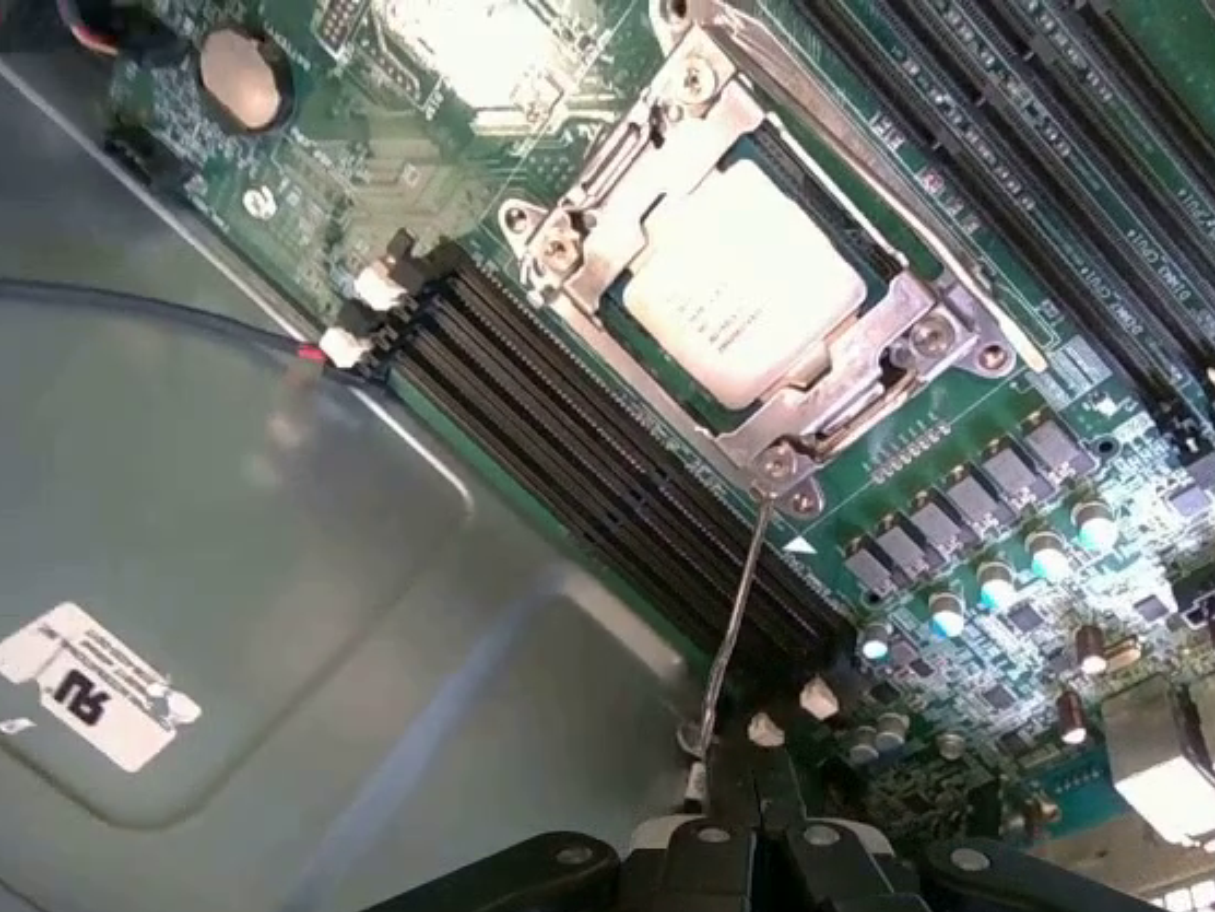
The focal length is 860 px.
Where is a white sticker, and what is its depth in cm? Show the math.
Pixel: (99, 687)
Endpoints: (23, 628), (170, 743)
Apparent size = √((170 − 23)² + (743 − 628)²) = 187 px
Real size ≈ 3.1 cm
Distance from the camera = focal length × real size ÷ apparent size = 860 × 3.1 ÷ 187 = 14.3 cm
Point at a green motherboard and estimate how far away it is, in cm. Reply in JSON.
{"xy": [1157, 202], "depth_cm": 15.9}
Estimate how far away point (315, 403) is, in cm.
21.8
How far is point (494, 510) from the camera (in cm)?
23.9
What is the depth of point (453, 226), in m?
0.205
